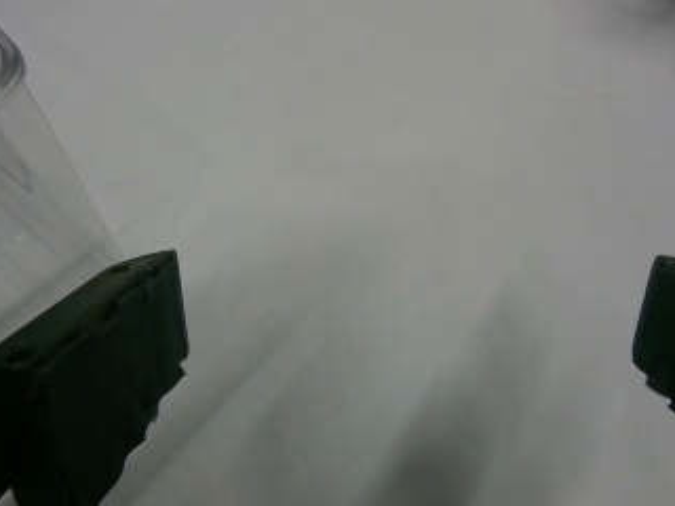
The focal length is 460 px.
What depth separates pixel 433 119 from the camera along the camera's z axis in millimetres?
192

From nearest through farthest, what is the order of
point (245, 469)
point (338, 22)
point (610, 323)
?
1. point (245, 469)
2. point (610, 323)
3. point (338, 22)

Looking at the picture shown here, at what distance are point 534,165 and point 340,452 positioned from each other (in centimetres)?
13.5

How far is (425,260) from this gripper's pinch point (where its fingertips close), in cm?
4.5

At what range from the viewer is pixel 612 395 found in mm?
136

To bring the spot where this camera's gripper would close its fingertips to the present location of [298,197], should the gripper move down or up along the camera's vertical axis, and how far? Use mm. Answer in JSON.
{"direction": "up", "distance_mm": 28}

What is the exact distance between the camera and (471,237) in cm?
16.3

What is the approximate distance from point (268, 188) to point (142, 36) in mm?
101

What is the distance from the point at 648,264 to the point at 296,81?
0.520ft

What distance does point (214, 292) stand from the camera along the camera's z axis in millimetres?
145

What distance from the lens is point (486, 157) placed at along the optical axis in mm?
184

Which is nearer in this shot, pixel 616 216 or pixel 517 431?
pixel 517 431

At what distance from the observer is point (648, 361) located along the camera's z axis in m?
0.08

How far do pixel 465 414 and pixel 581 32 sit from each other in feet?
0.71

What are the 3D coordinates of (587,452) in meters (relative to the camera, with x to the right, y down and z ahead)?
(0.072, 0.058, 0.127)

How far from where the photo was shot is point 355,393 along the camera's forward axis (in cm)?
13.1

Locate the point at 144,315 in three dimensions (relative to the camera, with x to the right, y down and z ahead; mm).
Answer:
(-31, 10, 77)

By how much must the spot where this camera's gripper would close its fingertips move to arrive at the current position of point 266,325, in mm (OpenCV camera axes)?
(-38, 14, 27)

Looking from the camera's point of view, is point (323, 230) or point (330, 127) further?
point (330, 127)

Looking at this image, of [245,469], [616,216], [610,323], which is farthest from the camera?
[616,216]

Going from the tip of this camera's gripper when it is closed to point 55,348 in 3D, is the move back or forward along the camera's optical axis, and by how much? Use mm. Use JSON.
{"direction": "back", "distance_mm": 52}

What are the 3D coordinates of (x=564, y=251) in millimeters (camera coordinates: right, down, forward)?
(83, 0, 163)

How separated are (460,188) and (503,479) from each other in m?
0.10

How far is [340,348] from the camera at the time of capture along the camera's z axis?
0.14m

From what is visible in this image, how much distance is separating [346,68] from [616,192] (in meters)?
0.13

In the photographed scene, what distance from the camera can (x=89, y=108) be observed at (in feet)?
0.59

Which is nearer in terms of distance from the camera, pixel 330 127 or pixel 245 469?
pixel 245 469
